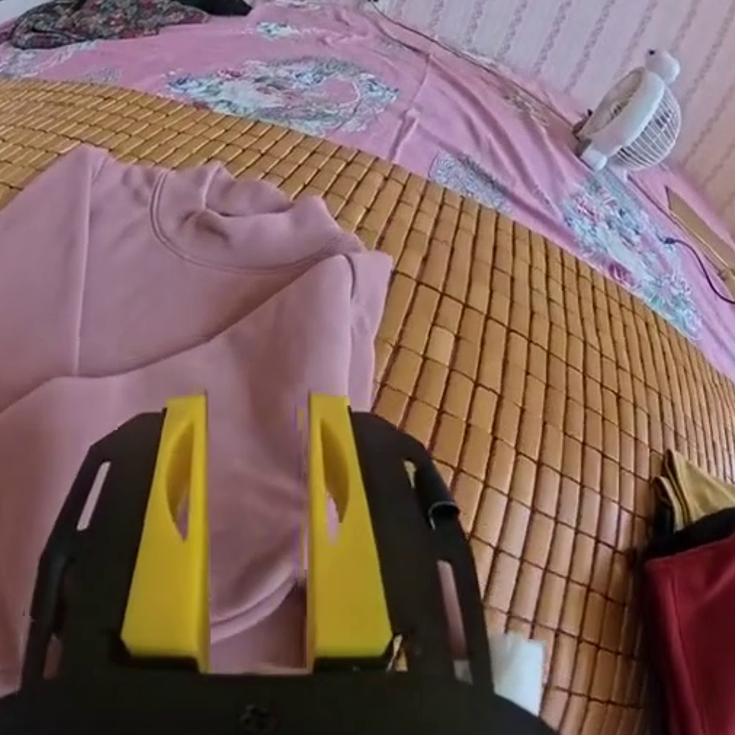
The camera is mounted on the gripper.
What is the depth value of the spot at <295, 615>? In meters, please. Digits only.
0.205
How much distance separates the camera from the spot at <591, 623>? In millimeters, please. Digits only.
270
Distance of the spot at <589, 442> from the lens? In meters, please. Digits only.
0.363
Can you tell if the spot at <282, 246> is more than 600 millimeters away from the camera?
no
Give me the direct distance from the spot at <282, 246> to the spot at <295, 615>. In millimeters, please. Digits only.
290
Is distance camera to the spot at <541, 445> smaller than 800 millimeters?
yes
